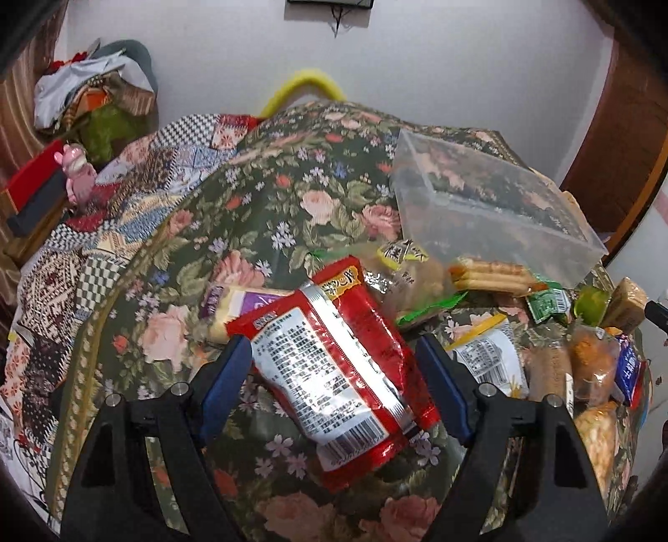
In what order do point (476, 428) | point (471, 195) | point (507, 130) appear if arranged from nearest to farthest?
point (476, 428) < point (471, 195) < point (507, 130)

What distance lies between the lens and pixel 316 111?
1.474 feet

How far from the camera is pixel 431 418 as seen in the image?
4.47 inches

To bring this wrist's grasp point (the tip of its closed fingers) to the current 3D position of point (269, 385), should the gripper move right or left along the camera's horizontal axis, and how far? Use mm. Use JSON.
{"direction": "left", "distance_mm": 34}

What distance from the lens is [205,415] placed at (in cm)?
6.2

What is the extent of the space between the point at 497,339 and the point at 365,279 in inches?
3.84

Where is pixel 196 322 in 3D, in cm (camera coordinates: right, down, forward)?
(-11.0, 4.2, 18.1)

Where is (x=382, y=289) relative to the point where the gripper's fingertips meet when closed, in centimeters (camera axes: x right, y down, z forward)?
(2.9, -2.2, 2.4)

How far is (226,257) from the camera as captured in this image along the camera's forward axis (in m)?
0.20

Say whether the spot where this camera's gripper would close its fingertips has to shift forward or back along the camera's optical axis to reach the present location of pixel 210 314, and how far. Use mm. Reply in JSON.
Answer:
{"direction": "forward", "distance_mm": 23}

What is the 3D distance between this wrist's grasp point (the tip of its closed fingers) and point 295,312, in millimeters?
24

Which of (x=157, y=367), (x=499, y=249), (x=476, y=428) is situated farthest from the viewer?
(x=499, y=249)

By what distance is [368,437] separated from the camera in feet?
0.34

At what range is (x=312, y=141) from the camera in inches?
12.67

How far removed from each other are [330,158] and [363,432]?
0.985 feet

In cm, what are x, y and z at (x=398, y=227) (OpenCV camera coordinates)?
(6.7, -4.4, 26.0)

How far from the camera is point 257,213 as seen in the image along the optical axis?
9.11 inches

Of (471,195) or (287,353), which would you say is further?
(471,195)

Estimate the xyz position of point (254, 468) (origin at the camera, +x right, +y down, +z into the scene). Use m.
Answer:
(-0.046, 0.114, 0.108)

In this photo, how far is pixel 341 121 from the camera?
1.268 feet

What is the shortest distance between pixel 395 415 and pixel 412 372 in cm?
2.5

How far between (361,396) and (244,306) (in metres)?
0.09

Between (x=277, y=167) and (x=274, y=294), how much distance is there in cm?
17.3

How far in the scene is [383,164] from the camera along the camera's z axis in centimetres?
33.6

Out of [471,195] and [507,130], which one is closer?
[471,195]

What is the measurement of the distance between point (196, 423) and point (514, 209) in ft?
1.41

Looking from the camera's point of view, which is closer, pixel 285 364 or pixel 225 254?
pixel 285 364
